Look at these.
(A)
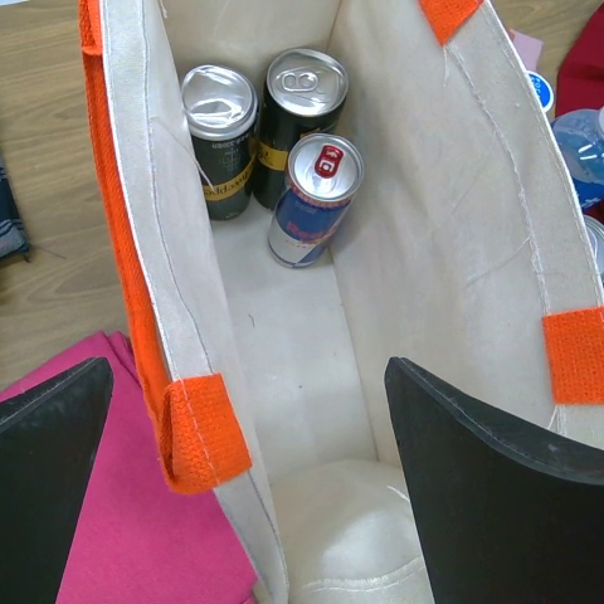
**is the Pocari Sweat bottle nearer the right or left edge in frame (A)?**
right

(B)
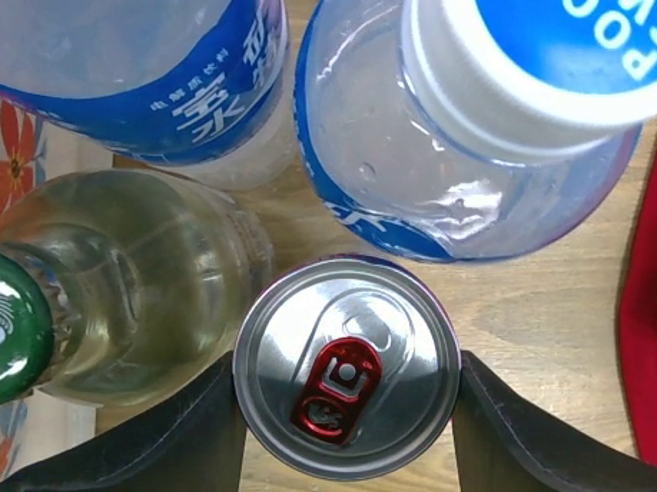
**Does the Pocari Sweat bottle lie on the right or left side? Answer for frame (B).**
right

